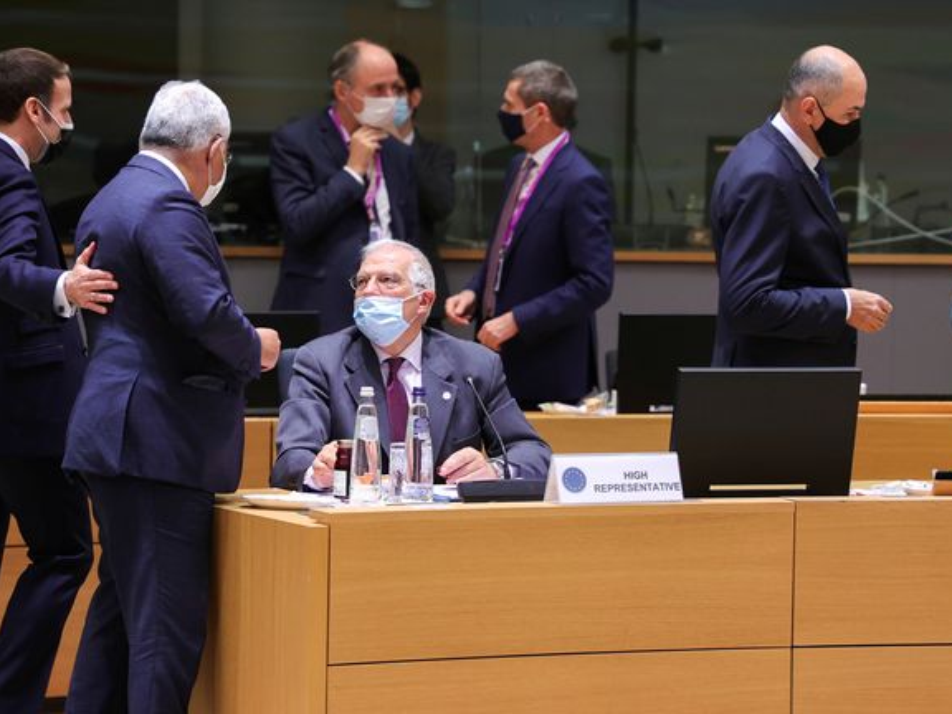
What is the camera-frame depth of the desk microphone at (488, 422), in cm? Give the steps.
Edges: (473, 378), (508, 479)
Real size parallel to the image plane ≈ 23.3 cm
Apparent size = √((508 − 473)² + (479 − 378)²) = 107 px
Focal length ≈ 3720 px
Distance = focal length × real size ÷ apparent size = 3720 × 23.3 ÷ 107 = 810.1 cm
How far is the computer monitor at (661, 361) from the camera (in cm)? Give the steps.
Edges: (615, 361), (711, 361)
Real size parallel to the image plane ≈ 27.0 cm
Apparent size = 711 − 615 = 96 px
Distance = focal length × real size ÷ apparent size = 3720 × 27.0 ÷ 96 = 1046.2 cm
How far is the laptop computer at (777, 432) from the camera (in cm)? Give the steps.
Edges: (670, 432), (857, 432)
Real size parallel to the image plane ≈ 35.1 cm
Apparent size = 857 − 670 = 187 px
Distance = focal length × real size ÷ apparent size = 3720 × 35.1 ÷ 187 = 698.2 cm
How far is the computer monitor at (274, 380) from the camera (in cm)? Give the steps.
Edges: (274, 311), (274, 415)
Real size parallel to the image plane ≈ 27.8 cm
Apparent size = 415 − 311 = 104 px
Distance = focal length × real size ÷ apparent size = 3720 × 27.8 ÷ 104 = 994.4 cm
